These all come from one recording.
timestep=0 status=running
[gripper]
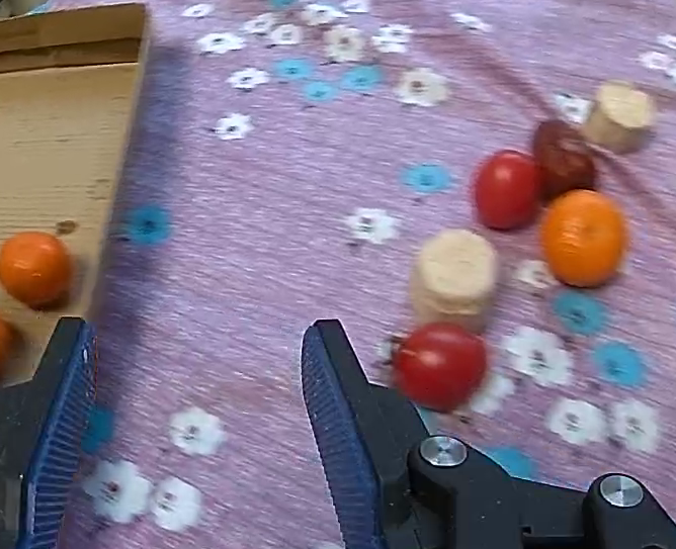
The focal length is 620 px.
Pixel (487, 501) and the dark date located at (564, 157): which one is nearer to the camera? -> Pixel (487, 501)
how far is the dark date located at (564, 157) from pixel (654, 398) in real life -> Approximately 10.5 cm
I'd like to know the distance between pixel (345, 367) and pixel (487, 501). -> Approximately 4.0 cm
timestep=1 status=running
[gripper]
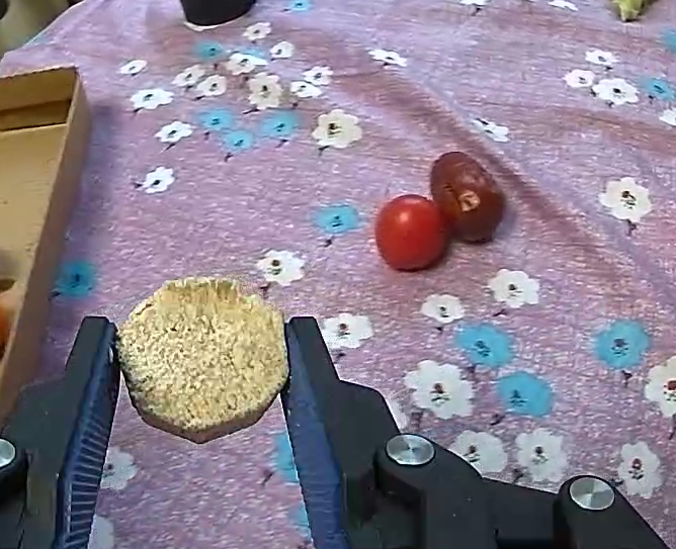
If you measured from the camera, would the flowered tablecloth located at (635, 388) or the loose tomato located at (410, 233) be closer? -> The flowered tablecloth
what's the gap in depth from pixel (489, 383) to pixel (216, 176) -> Approximately 8.9 cm
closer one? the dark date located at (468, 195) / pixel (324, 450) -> Pixel (324, 450)
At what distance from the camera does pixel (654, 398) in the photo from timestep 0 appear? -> Approximately 21.2 cm
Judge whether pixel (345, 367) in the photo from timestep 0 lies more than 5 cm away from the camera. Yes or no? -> Yes
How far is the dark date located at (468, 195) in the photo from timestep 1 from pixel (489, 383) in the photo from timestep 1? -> Approximately 7.8 cm
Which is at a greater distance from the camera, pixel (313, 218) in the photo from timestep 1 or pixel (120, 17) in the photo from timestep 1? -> Pixel (120, 17) in the photo from timestep 1
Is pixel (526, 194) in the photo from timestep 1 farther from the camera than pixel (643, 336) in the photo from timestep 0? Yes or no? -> Yes
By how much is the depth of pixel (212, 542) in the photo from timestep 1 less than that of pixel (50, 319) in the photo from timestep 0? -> 3.9 cm
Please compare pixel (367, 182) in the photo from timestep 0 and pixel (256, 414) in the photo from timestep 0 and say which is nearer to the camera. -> Pixel (256, 414) in the photo from timestep 0
